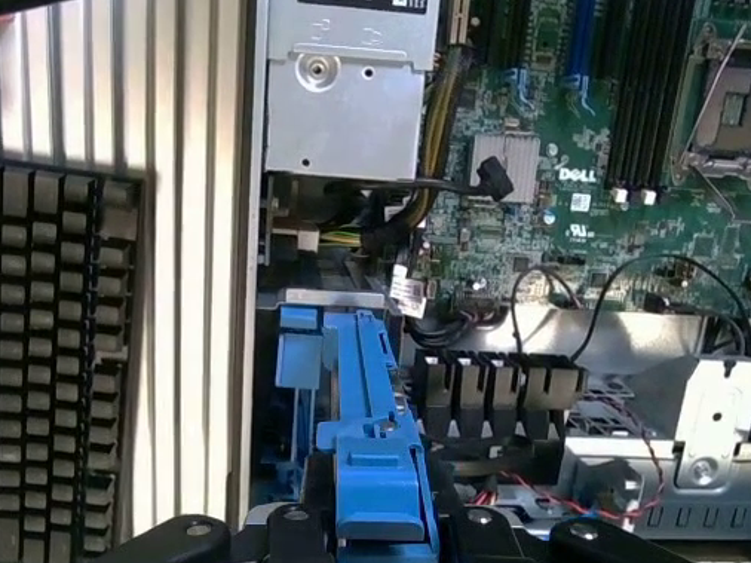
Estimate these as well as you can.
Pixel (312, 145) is 16.2 cm above the table.
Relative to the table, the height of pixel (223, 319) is 0.0 cm.
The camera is 40.8 cm above the table.
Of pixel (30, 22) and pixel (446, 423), pixel (446, 423) is higher.
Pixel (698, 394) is 8.2 cm above the table.
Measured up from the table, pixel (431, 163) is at 9.1 cm.
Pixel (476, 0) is 1.8 cm above the table.
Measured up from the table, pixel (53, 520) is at 3.1 cm.
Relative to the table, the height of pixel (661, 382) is 6.0 cm.
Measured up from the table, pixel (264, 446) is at 11.1 cm.
